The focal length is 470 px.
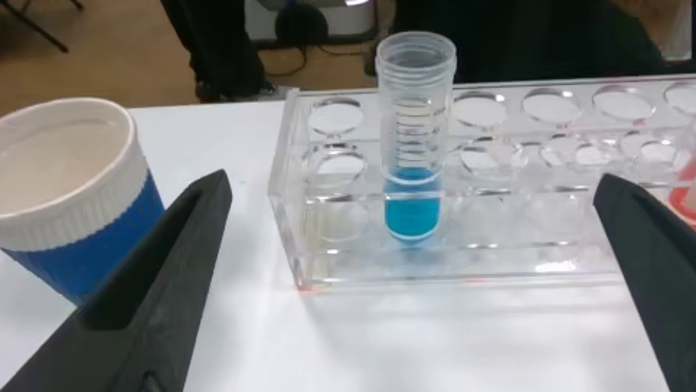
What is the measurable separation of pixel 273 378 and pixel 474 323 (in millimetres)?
100

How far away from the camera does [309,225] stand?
24.5 centimetres

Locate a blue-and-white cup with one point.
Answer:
[46, 201]

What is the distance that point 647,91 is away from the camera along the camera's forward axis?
0.763 ft

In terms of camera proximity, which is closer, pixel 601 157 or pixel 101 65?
pixel 601 157

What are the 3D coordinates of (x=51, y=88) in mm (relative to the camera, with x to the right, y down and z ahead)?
(-1092, -395, 1780)

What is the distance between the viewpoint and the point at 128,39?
201.1cm

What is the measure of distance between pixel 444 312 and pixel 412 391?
4.4 cm

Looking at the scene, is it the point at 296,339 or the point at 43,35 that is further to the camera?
the point at 43,35

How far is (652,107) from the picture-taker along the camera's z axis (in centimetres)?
22.5

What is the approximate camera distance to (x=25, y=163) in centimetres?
22.2

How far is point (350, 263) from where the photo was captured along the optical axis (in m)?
0.254

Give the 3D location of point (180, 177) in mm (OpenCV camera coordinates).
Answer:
(-112, -12, 320)

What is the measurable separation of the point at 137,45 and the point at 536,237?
2.076 metres

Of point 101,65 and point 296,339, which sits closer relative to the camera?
point 296,339

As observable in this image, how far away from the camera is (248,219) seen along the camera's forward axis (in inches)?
11.25

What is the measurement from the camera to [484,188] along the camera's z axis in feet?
0.638

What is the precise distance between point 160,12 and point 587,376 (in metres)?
2.366
